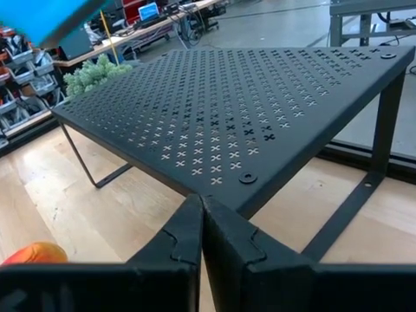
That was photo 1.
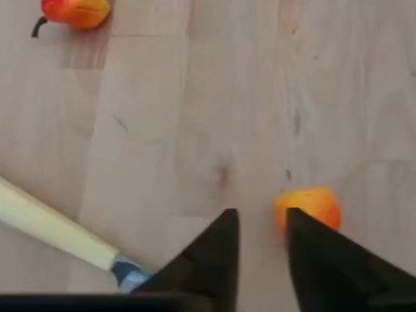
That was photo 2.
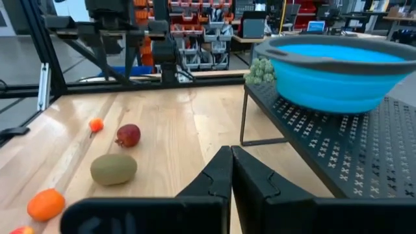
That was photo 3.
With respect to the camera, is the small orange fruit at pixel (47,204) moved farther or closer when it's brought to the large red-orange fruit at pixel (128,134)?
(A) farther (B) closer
(A)
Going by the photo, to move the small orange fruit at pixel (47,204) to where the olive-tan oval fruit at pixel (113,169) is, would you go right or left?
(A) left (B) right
(B)
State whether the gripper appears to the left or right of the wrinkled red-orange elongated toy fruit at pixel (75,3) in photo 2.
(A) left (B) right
(B)
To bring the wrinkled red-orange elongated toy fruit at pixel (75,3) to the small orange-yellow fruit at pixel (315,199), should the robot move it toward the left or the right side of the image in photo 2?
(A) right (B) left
(A)
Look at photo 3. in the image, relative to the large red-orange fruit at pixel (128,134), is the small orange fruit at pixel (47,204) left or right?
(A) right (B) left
(B)
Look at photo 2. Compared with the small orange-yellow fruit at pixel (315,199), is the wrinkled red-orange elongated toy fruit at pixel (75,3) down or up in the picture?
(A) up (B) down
(A)
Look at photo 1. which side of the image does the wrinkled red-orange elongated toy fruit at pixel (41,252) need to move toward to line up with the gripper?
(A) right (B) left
(A)
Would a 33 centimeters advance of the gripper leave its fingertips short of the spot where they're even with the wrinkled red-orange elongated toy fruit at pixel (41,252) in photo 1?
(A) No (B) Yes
(A)
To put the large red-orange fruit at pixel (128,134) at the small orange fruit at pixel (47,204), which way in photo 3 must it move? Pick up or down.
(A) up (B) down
(B)
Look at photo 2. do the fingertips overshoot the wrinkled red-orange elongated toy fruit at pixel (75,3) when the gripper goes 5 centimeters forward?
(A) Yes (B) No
(B)
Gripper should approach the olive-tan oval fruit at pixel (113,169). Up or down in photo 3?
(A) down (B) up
(A)
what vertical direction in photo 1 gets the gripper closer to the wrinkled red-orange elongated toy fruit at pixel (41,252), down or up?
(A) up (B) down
(B)
